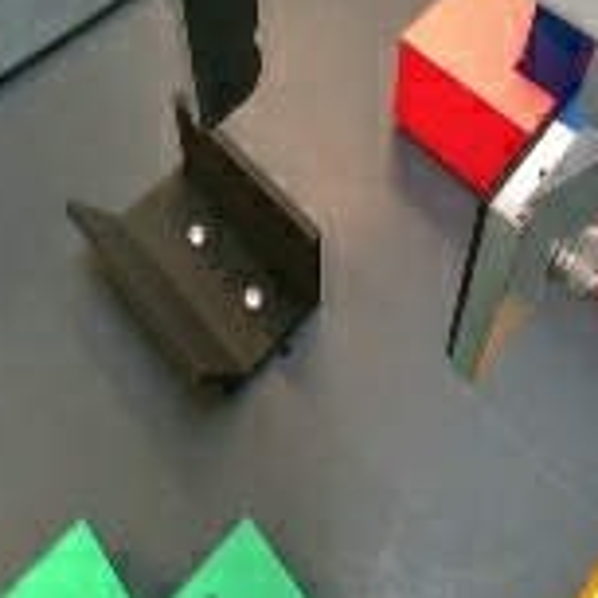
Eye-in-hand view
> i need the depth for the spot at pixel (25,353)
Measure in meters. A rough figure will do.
That's 0.35 m.
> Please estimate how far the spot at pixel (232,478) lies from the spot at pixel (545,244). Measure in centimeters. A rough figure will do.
23 cm or so.
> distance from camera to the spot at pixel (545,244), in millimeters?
Roughly 110 mm.
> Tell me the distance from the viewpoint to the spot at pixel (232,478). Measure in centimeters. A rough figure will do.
31 cm.
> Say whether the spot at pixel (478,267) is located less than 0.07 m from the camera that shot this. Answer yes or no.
No.
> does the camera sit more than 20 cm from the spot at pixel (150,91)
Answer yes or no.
Yes.
